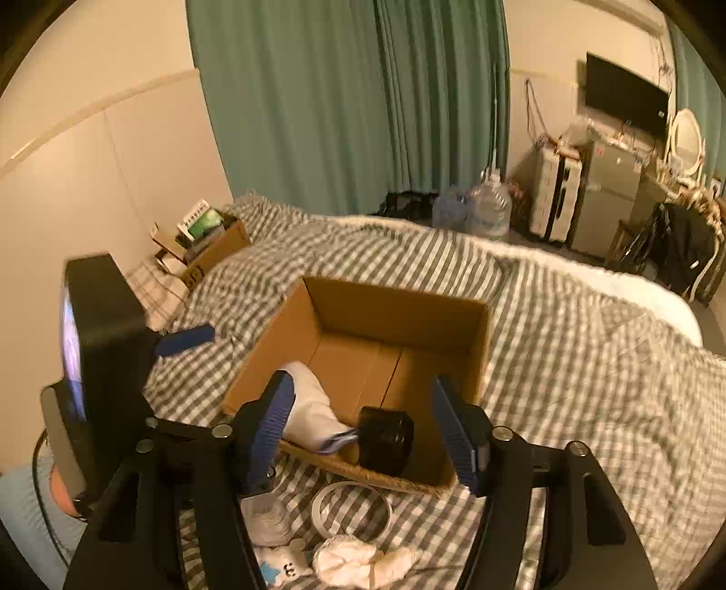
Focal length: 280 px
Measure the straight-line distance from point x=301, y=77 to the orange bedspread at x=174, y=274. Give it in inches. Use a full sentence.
I can't find the orange bedspread in this picture.
